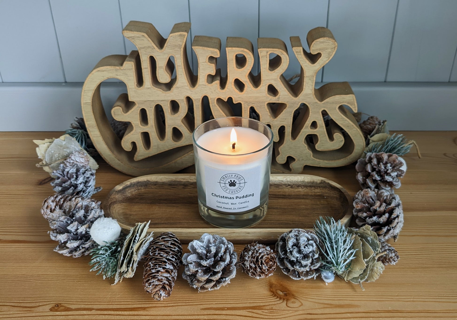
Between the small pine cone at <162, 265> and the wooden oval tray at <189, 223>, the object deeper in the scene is the wooden oval tray.
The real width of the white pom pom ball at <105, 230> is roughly 3.0 cm.
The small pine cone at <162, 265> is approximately 3.1 cm in width.
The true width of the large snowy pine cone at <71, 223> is 5.6 cm.
